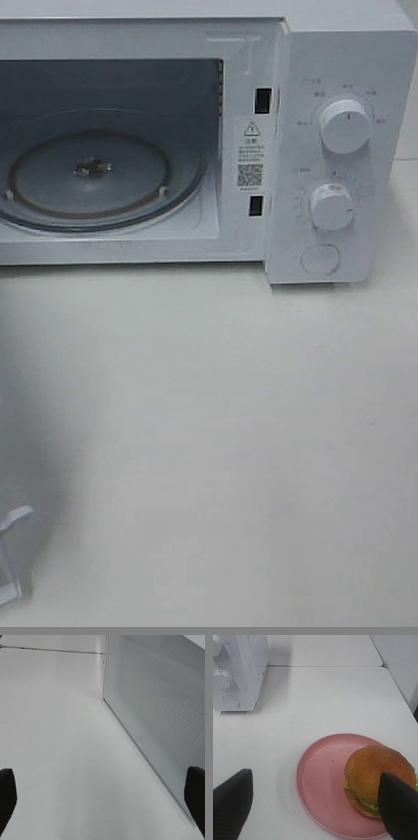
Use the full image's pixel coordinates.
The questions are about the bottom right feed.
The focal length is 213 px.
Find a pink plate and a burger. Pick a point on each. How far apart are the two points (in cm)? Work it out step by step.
Pink plate: pixel (318, 784), depth ≈ 39.0 cm
Burger: pixel (373, 776), depth ≈ 29.8 cm
Offset across the image ≈ 8.5 cm
Depth offset = 39.0 − 29.8 = 9.2 cm
Total distance = √(offset across the image² + depth offset²) = √(8.5² + 9.2²) = 12.5 cm
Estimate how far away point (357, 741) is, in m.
0.46
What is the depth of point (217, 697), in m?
0.49
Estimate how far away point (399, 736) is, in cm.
49.3
